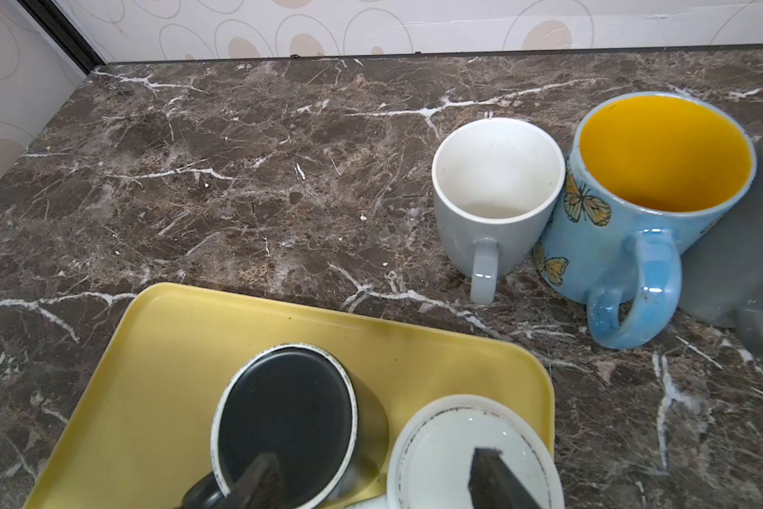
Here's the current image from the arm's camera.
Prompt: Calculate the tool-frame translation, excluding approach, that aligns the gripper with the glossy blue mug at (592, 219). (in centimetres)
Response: right 12.6 cm, up 2.5 cm

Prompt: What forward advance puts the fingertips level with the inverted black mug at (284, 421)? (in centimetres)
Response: around 6.5 cm

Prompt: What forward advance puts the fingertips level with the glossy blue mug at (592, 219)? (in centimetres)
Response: around 12.6 cm

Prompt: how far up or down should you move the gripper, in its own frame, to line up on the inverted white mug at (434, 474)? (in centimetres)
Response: down 6.9 cm

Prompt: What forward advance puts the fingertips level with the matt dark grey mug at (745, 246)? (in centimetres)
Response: around 11.3 cm

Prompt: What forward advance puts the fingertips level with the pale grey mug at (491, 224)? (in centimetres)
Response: around 13.0 cm

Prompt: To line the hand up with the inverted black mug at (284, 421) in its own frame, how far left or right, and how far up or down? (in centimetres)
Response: left 4.6 cm, down 5.7 cm

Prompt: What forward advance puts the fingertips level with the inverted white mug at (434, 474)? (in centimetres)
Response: around 4.5 cm

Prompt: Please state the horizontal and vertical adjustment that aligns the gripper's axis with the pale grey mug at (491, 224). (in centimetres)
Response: right 7.0 cm, up 2.1 cm

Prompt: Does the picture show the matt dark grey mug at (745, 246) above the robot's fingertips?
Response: yes

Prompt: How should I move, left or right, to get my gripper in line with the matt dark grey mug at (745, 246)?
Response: right

